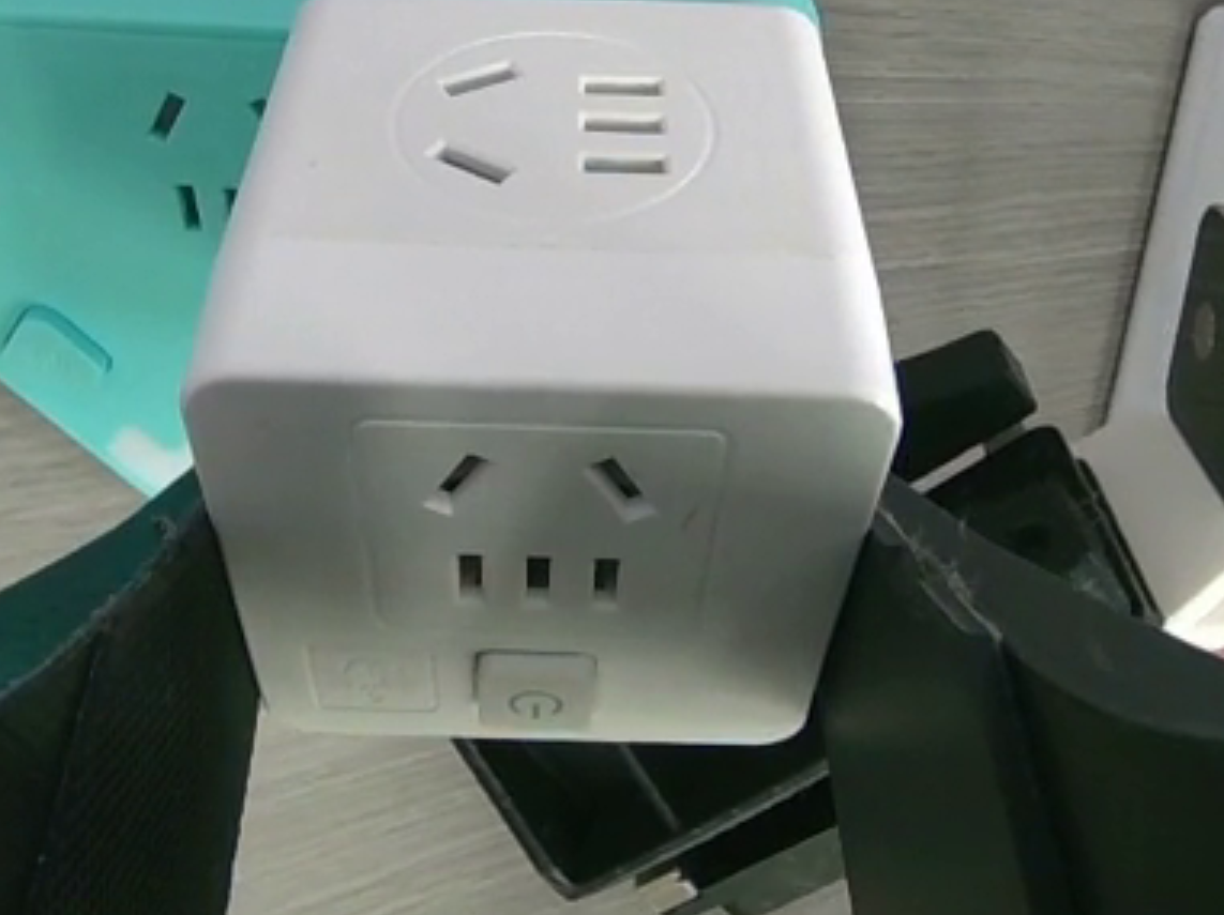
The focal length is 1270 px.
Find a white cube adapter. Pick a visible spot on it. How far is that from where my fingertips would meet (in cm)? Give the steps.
Where the fingertips would meet: at (552, 469), depth ≈ 14.9 cm
White cube adapter: at (547, 402), depth ≈ 10.1 cm
Forward = object depth - fingertip depth = 10.1 - 14.9 = -4.8 cm
Right of the fingertips ≈ 0.1 cm
Down from the fingertips ≈ -1.1 cm
Distance = √(forward² + right² + down²) = √((-4.8)² + 0.1² + (-1.1)²) = 4.9 cm
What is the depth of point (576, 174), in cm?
11.4
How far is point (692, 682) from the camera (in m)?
0.128
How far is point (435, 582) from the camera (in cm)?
11.7
